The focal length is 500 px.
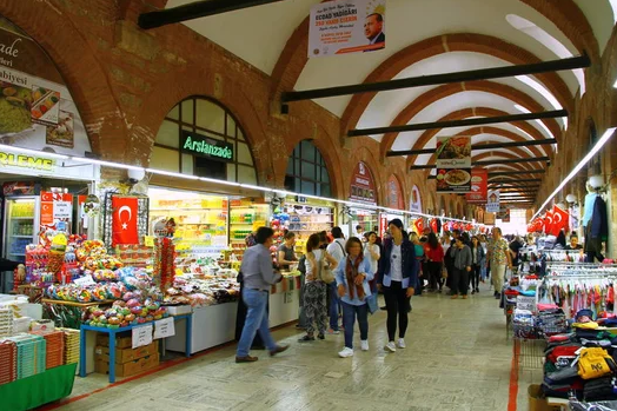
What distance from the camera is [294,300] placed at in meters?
8.46

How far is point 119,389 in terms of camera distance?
4.97 metres

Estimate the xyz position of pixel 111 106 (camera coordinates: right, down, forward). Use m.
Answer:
(-2.73, -1.37, 6.91)

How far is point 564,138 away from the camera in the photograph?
1697 cm

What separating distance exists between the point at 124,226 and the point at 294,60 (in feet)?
18.6

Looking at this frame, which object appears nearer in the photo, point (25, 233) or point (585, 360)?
point (585, 360)

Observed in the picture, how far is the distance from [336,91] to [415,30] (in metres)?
3.73

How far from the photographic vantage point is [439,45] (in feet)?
44.9

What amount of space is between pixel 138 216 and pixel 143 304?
2065 mm

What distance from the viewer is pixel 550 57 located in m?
12.4

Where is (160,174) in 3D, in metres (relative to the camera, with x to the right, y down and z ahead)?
(-2.40, -0.50, 8.12)

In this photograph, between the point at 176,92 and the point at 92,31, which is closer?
the point at 92,31

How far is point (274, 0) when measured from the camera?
6600 millimetres

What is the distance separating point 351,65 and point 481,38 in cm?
353

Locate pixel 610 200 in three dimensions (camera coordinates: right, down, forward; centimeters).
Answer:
(509, -8, 851)

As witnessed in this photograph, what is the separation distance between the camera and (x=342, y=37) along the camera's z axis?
6301 mm

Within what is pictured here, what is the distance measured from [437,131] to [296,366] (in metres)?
19.7

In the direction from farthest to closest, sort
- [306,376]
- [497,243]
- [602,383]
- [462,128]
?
1. [462,128]
2. [497,243]
3. [306,376]
4. [602,383]

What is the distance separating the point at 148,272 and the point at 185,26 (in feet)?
14.0

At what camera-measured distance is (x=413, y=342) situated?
6.88 m

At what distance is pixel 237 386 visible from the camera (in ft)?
16.4

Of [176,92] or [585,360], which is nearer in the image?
[585,360]

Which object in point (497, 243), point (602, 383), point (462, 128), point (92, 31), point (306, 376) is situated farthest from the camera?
point (462, 128)
